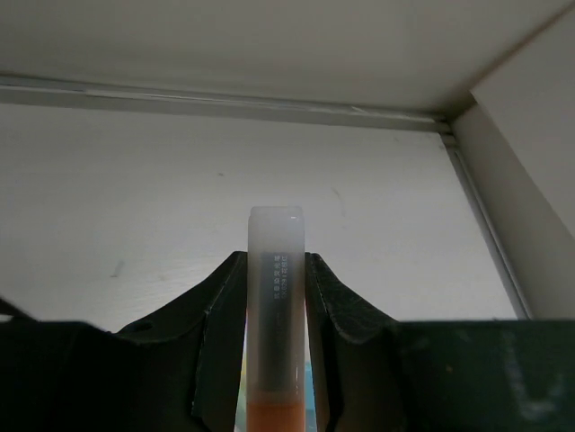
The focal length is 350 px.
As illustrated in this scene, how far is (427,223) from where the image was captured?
1.775 ft

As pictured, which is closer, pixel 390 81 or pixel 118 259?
pixel 118 259

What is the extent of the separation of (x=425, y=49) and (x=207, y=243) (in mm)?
405

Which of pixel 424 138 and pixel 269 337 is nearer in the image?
pixel 269 337

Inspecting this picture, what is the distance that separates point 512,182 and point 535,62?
18.3 centimetres

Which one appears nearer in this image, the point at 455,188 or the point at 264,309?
the point at 264,309

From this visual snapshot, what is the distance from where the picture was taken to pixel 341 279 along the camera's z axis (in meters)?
0.443

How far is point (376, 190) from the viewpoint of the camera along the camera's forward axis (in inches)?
20.78

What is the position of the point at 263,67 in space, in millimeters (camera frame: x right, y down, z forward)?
(-35, -207, 471)

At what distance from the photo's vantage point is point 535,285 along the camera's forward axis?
56.4cm

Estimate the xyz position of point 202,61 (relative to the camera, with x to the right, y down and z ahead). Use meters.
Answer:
(-0.110, -0.200, 0.439)

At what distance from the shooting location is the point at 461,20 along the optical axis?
45.7 cm

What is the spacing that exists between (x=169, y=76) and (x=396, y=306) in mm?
420

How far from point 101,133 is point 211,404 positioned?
15.90 inches

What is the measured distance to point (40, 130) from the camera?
0.374 metres

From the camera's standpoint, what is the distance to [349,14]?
0.413m

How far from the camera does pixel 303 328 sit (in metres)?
0.140

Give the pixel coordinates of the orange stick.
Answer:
(276, 297)
